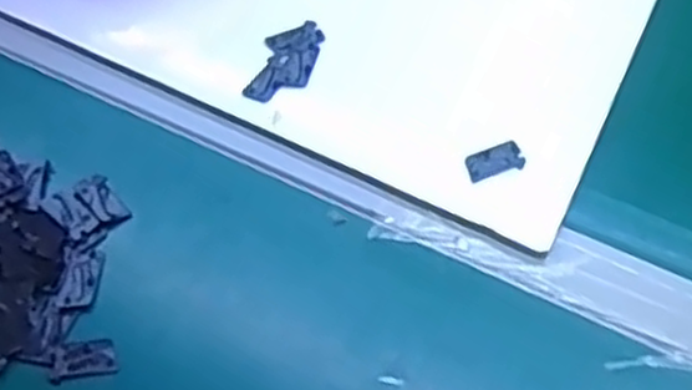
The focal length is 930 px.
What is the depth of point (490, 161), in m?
0.53
